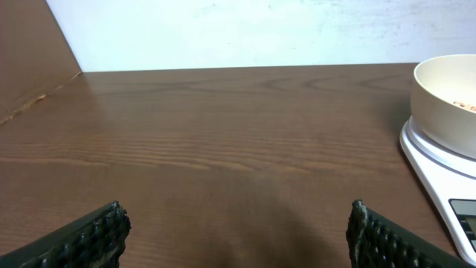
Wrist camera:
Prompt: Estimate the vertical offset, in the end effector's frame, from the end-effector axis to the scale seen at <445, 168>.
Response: Move the gripper 8.2 cm down.

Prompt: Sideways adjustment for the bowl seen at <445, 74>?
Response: That's 27.7 cm to the right.

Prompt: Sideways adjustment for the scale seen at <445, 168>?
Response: That's 23.2 cm to the right.

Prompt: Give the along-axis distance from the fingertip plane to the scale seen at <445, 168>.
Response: It's 15.5 cm.

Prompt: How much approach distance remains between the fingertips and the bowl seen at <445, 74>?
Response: Approx. 25.5 cm.

